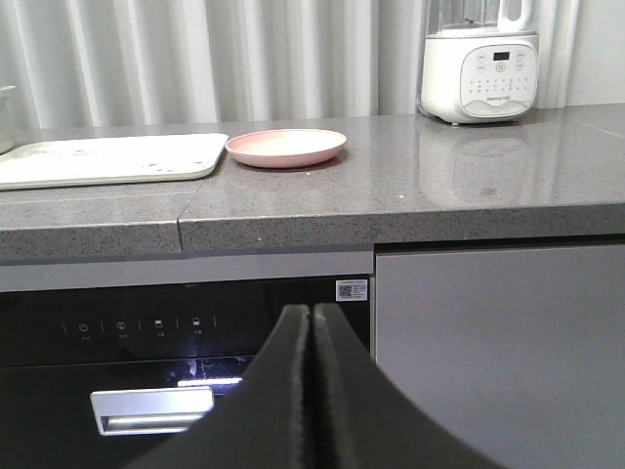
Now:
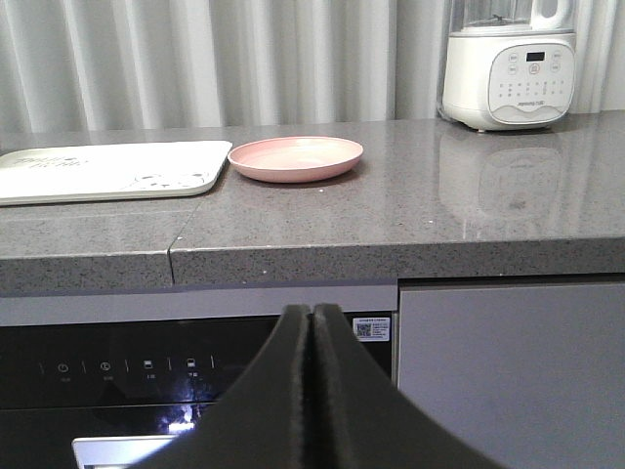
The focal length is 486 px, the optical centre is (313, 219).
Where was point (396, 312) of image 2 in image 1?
[373, 274]
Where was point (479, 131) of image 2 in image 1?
[452, 124]
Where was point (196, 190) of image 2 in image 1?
[198, 174]
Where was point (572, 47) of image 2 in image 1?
[535, 47]
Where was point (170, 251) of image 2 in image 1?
[179, 221]
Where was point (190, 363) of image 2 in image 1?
[195, 322]
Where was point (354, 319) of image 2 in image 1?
[337, 282]
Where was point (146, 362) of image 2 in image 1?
[157, 322]
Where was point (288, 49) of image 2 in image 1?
[279, 50]
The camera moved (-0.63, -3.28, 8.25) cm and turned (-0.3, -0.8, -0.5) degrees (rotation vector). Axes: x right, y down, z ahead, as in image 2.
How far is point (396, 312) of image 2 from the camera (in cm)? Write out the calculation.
In image 1: (373, 274)
Lens distortion: small
Corrected for the turn = (373, 274) rotated by (0.3, 0.8, 0.5) degrees = (379, 272)
Parallax in y = 272 - 312 = -40 px
Pixels from centre = 272 - 219 = 53 px
Depth = (focal length · move down - pixels from centre · move ahead) / parallax = (486 · (-3.28) - 53 · 8.25) / (-40) = (-1594.08 - 437.25) / (-40) = -2031.33 / (-40) = 50.8 cm
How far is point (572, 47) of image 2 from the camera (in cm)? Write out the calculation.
In image 1: (535, 47)
Lens distortion: small
Corrected for the turn = (535, 47) rotated by (0.3, 0.8, 0.5) degrees = (545, 45)
Parallax in x = 545 - 572 = -27 px
Pixels from centre = 545 - 313 = 232 px
Depth = (focal length · move right - pixels from centre · move ahead) / parallax = (486 · (-0.63) - 232 · 8.25) / (-27) = (-306.18 - 1914) / (-27) = -2220.18 / (-27) = 82.2 cm
